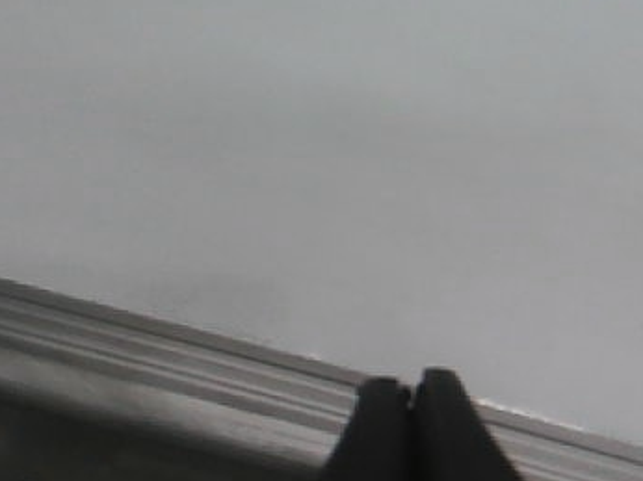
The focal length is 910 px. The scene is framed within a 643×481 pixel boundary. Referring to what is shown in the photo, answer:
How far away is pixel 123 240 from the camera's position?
0.647 feet

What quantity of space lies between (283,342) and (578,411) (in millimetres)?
64

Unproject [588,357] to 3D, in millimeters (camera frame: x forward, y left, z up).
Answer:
(193, -57, -25)

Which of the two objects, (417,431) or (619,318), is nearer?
(417,431)

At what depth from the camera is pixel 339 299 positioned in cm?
19.6

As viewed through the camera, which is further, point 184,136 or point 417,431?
point 184,136

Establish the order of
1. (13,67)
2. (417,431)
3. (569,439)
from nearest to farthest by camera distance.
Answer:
1. (417,431)
2. (569,439)
3. (13,67)

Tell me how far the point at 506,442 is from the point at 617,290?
42mm

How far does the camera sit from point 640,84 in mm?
212

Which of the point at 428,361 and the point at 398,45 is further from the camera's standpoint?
the point at 398,45

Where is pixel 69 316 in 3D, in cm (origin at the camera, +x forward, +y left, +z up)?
(19.3, 5.1, -1.5)

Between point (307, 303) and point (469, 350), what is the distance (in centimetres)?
3.6

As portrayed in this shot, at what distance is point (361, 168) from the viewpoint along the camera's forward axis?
0.21 m

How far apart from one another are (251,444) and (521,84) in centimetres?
10.2

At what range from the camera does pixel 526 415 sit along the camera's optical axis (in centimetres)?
19.0

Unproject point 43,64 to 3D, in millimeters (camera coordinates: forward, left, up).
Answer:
(210, 61, 39)

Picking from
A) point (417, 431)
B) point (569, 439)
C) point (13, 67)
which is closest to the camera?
point (417, 431)

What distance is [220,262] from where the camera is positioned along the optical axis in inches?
7.75

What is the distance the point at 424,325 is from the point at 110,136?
80mm

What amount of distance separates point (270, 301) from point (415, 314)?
0.03 meters

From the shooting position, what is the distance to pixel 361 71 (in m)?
0.21

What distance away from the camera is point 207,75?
211mm

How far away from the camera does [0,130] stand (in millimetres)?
204
